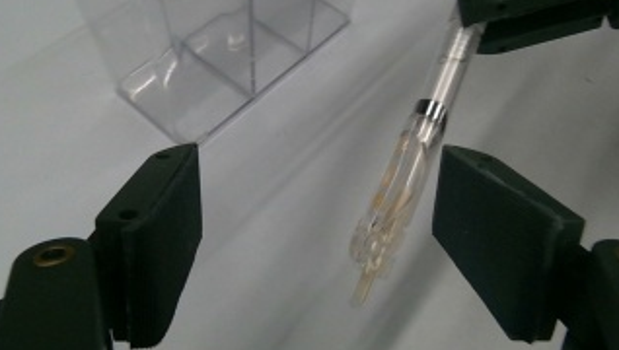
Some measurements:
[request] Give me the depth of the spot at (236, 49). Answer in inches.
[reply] Roughly 6.7 in
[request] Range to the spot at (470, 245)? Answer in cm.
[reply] Roughly 9.8 cm
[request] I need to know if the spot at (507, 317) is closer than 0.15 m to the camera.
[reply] Yes
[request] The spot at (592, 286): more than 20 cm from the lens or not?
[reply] No
